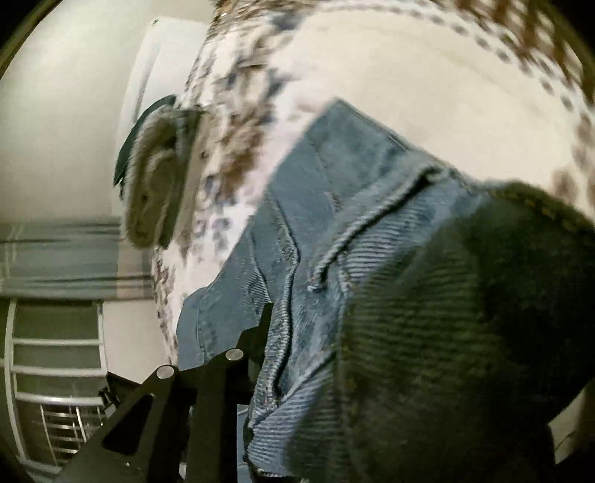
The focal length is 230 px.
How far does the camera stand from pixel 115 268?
1.385m

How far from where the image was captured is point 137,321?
134.4 cm

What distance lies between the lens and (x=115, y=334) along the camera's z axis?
1.180 m

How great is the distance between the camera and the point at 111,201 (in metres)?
1.563

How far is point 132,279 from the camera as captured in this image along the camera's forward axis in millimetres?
1418

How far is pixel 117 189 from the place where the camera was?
4.989 feet

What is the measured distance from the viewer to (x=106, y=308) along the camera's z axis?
4.069 feet

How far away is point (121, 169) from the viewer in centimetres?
99.1

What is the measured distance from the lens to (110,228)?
5.127ft
